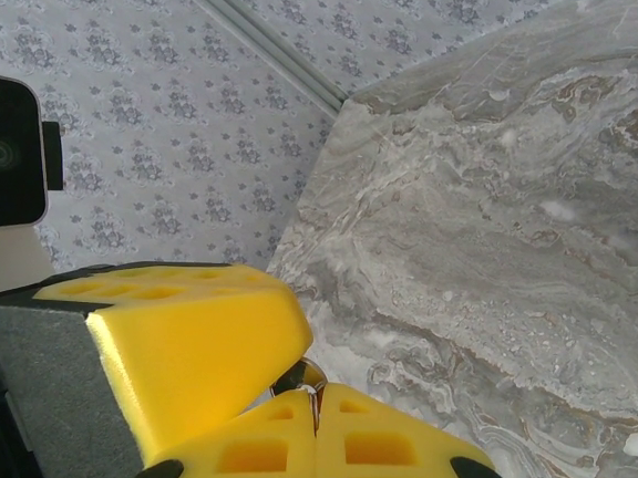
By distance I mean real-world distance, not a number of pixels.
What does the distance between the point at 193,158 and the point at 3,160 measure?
59.3 centimetres

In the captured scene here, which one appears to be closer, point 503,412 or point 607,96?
point 503,412

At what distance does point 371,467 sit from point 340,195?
0.573 metres

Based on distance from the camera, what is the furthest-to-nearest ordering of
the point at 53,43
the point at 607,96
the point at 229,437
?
the point at 53,43
the point at 607,96
the point at 229,437

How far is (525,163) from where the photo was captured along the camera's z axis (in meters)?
0.401

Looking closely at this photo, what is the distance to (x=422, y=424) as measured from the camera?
0.074 m

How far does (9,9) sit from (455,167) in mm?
601

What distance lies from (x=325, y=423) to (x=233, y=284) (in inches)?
1.40

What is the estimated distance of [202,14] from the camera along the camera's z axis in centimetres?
69.9

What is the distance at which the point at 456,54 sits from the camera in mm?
577

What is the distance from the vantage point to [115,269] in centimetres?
12.3

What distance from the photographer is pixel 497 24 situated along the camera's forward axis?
21.69 inches

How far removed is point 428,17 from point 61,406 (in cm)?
63.3

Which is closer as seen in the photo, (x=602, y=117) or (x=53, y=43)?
(x=602, y=117)

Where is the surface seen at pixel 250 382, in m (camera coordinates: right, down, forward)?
(-0.013, 0.028, 0.083)

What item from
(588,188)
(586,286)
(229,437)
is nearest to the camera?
(229,437)

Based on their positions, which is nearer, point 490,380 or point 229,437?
point 229,437

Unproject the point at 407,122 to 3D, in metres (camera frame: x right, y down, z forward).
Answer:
(0.118, -0.157, 0.587)

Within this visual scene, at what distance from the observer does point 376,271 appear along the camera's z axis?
48.6cm

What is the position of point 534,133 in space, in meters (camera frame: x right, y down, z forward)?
(0.202, -0.099, 0.410)

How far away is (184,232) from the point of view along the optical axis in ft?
2.242

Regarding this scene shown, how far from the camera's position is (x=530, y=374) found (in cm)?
30.4

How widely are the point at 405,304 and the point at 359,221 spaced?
16.0 centimetres
